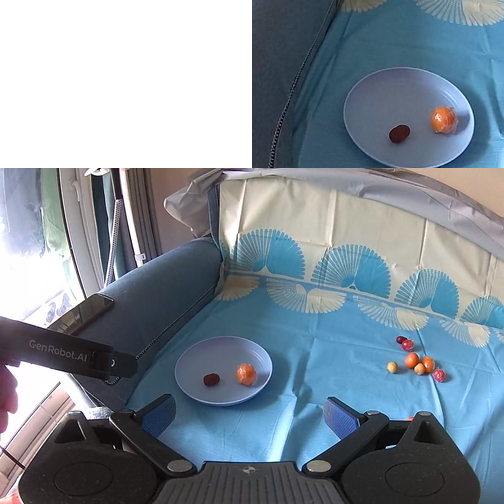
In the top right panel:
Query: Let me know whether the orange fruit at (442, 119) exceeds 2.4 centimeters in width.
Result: yep
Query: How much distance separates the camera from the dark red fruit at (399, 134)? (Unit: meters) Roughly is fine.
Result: 0.42 meters
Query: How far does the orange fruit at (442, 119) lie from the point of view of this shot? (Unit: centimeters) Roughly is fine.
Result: 43 centimeters
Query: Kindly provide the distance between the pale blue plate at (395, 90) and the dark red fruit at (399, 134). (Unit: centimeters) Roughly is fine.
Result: 9 centimeters
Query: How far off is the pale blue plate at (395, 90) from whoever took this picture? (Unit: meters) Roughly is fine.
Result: 0.49 meters
